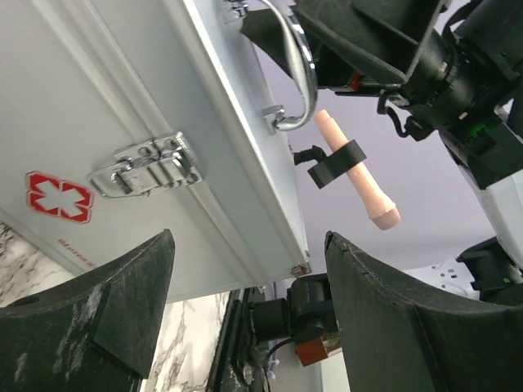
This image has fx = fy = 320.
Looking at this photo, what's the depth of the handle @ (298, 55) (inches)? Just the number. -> 6.7
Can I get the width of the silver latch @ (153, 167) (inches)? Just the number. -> 1.0
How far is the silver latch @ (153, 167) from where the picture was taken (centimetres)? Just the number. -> 15.0
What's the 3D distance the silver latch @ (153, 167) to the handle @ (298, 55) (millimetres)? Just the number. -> 96
